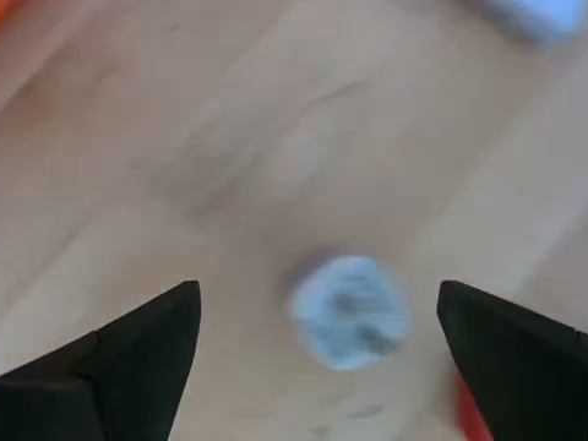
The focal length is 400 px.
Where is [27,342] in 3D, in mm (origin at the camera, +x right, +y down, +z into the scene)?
(-92, 42, 133)

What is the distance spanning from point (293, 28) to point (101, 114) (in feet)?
0.242

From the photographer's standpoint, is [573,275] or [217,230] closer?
[217,230]

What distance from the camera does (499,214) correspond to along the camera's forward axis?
15.6 centimetres

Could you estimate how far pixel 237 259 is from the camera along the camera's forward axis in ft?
0.467

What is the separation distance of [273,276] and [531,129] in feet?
0.378

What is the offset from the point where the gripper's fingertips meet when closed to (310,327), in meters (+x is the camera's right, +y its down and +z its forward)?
(-0.001, 0.019, 0.035)

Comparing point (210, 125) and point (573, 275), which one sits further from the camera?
point (573, 275)

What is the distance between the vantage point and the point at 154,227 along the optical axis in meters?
0.138

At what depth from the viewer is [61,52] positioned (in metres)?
0.131

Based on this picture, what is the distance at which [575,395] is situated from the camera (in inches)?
2.53

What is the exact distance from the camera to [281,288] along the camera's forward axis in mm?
145

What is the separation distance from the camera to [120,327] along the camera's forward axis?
7.5 centimetres

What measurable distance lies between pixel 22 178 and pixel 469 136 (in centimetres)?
16.2

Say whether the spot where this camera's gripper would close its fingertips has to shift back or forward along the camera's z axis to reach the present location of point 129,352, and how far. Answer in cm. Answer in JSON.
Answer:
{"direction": "back", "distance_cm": 4.3}

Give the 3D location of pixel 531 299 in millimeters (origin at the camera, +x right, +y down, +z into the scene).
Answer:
(94, 32, 160)

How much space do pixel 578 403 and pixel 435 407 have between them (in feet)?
0.336

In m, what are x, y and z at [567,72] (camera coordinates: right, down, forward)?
(0.107, -0.058, 0.158)

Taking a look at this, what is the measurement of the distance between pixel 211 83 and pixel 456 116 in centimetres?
9.2

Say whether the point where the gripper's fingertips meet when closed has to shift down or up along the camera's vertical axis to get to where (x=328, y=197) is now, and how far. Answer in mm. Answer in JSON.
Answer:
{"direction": "up", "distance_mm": 28}

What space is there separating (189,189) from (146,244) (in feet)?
0.080

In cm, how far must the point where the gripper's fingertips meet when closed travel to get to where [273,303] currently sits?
3.9

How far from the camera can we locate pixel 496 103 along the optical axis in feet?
0.507

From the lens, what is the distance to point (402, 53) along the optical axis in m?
0.148
